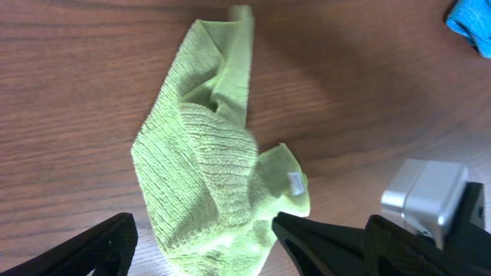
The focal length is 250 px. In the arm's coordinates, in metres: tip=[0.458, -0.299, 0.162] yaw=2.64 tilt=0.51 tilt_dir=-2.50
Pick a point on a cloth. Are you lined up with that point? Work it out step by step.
Cloth: at (215, 187)
Spot straight below the gripper: (215, 179)
Gap right in the image ≈ 0.001 m
Gap up in the image ≈ -0.008 m
Image right, in the arm's axes = (cos(yaw), sin(yaw)) = (cos(2.64), sin(2.64)) = (-0.877, 0.481)
Image up, in the arm's axes = (-sin(yaw), cos(yaw)) = (-0.481, -0.877)
Move = gap right × image right + gap up × image up = 0.001 × (-0.877, 0.481) + (-0.008) × (-0.481, -0.877) = (0.003, 0.007) m
Target = tip + move = (0.458, -0.299) + (0.003, 0.007) = (0.461, -0.292) m
Distance to move = √(0.003² + 0.007²) = 0.008 m
Lined up (within 0.02 m)? 0.008 < 0.02, so yes
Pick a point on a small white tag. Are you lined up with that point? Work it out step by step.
Small white tag: at (297, 188)
Spot straight below the gripper: (215, 179)
Gap right in the image ≈ 0.085 m
Gap up in the image ≈ -0.015 m
Image right, in the arm's axes = (cos(yaw), sin(yaw)) = (cos(2.64), sin(2.64)) = (-0.877, 0.481)
Image up, in the arm's axes = (-sin(yaw), cos(yaw)) = (-0.481, -0.877)
Move = gap right × image right + gap up × image up = 0.085 × (-0.877, 0.481) + (-0.015) × (-0.481, -0.877) = (-0.067, 0.054) m
Target = tip + move = (0.458, -0.299) + (-0.067, 0.054) = (0.391, -0.245) m
Distance to move = √((-0.067)² + 0.054²) = 0.086 m
Lined up (within 0.02 m)? 0.086 ≥ 0.02, so no
